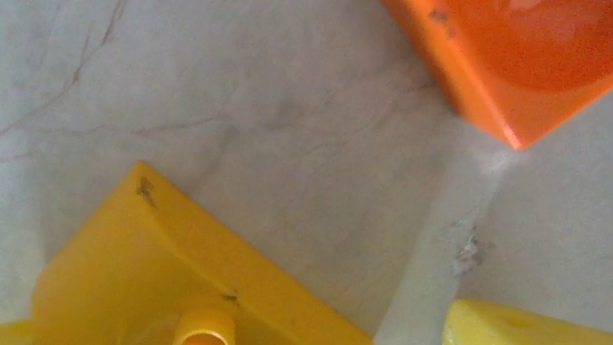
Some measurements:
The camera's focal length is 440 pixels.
Operator: What's the lateral misalignment of the yellow lego at (x=191, y=307) relative to the jaws, in cm? Use signs: + is right.
Robot: -1.2
Operator: image from the wrist: is it up or down to get on the yellow lego at (x=191, y=307)
Robot: up
